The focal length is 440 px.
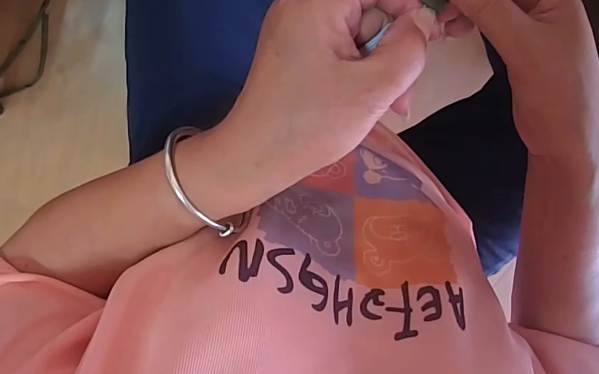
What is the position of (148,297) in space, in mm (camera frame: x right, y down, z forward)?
(-68, 51, 187)

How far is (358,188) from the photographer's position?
29.0 cm

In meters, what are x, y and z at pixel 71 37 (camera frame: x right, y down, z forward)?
(-0.402, -0.286, 0.694)

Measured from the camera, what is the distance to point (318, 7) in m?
0.16

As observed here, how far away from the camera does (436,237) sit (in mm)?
264

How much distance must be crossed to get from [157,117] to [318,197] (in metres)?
0.17

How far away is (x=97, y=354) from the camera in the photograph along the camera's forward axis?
0.16m

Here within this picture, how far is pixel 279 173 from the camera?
0.19 metres

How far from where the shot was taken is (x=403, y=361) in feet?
0.65

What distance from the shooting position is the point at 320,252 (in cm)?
23.9

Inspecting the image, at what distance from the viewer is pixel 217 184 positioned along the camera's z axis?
0.19 m

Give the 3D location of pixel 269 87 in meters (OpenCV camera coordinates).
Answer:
(-0.011, -0.040, 0.175)

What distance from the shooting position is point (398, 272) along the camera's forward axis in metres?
0.25
